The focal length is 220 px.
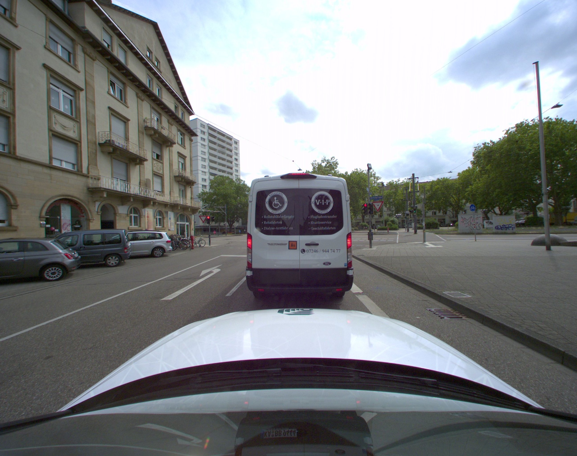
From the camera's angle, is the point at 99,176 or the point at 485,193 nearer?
the point at 99,176

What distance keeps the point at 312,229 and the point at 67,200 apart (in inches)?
714

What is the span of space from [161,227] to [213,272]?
19894mm

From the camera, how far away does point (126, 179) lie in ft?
62.9

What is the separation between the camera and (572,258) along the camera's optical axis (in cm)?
690

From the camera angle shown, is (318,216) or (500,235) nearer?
(318,216)

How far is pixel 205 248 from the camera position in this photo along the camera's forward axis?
18.9 metres

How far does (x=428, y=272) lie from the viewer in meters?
6.25

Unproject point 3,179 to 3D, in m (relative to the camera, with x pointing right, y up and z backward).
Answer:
(-14.58, 2.33, -10.88)

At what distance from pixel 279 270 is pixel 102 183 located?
19510 mm

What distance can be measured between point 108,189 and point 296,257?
18495 millimetres

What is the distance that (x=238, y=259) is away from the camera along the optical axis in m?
11.4

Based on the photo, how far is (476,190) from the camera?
4715cm

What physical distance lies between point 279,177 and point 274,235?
108cm

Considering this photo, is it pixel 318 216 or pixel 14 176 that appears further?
pixel 14 176

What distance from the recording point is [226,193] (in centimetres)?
7180

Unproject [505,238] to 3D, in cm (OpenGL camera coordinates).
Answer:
(1803, -98, -1828)

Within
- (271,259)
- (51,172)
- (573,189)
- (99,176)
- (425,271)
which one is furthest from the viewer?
(573,189)

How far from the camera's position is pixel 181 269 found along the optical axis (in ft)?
29.7

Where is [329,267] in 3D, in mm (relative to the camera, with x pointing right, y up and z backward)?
(652, -722, -3835)

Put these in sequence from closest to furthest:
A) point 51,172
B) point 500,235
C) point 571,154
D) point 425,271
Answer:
point 425,271
point 51,172
point 500,235
point 571,154

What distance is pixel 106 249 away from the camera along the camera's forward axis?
10119mm

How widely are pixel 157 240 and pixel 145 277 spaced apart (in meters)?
6.66
